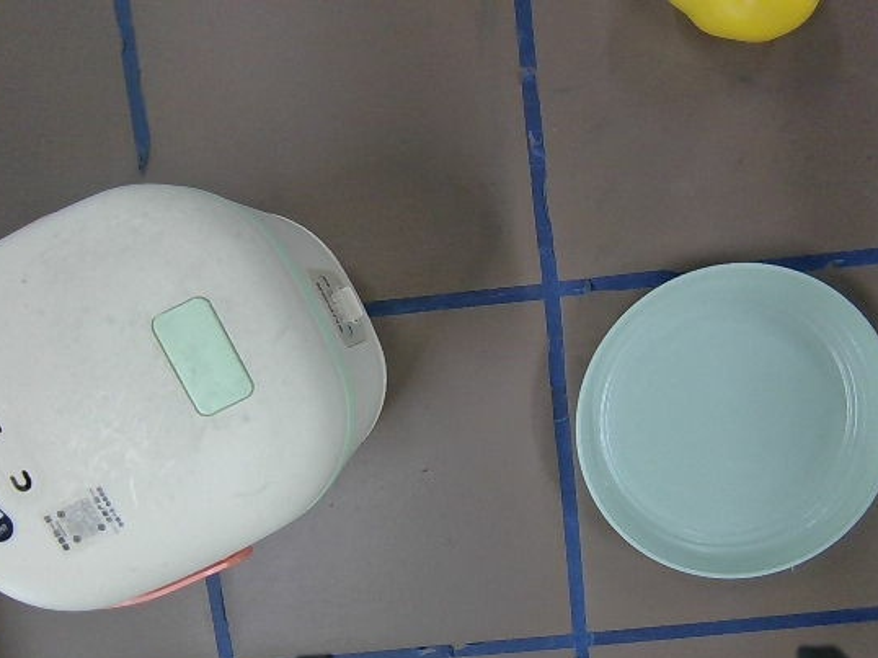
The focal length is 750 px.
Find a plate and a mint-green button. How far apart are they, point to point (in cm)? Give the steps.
Plate: at (738, 407), depth ≈ 48.6 cm
Mint-green button: at (204, 360), depth ≈ 30.6 cm
Difference across the image ≈ 27.2 cm
Depth difference = 48.6 - 30.6 = 18.0 cm
Total distance = √(difference across the image² + depth difference²) = √(27.2² + 18.0²) = 32.6 cm
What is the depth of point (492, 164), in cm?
47.1
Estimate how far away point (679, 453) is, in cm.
49.0
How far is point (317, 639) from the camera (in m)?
0.524
